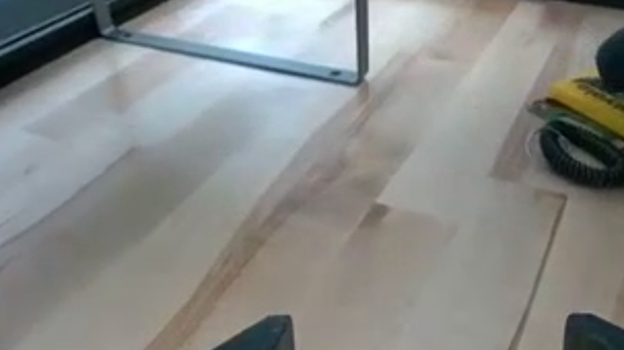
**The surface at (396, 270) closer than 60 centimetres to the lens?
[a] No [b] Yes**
b

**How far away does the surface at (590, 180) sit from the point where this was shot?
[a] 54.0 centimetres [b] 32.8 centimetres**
b

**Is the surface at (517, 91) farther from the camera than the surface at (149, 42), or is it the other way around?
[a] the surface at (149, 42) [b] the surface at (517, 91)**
a

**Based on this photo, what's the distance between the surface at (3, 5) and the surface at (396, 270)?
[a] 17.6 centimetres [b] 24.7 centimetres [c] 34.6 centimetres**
a

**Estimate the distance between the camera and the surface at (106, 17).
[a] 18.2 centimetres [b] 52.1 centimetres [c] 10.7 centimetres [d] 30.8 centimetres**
b

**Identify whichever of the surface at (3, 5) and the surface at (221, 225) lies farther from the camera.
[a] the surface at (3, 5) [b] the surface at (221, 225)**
b

